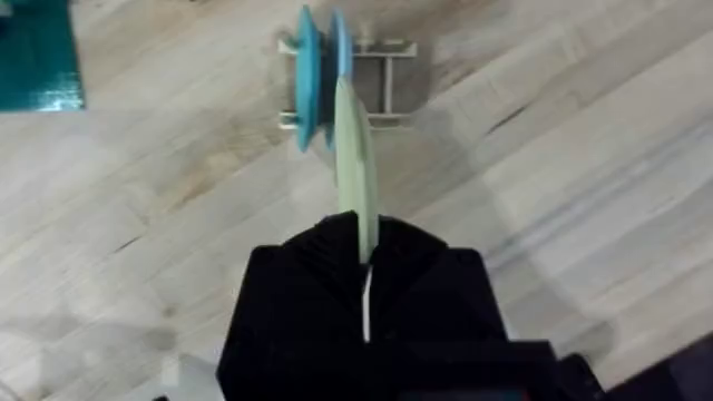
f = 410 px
Give me the range from the camera to the surface at <40, 222>. Answer: About 40.9 cm
Let me know the depth of the surface at <446, 172>. Answer: About 41.5 cm
Give an estimate of the distance between the surface at <509, 319> and the surface at <446, 172>. Answer: About 18.4 cm
From the camera, how far is the surface at <509, 319>? Answer: About 45.4 cm
Please compute the straight-line distance between the surface at <553, 82> and the surface at <126, 263>. Answer: About 46.9 cm
Please estimate how far the surface at <118, 262> lies from the surface at <41, 135>. Answer: About 14.3 cm
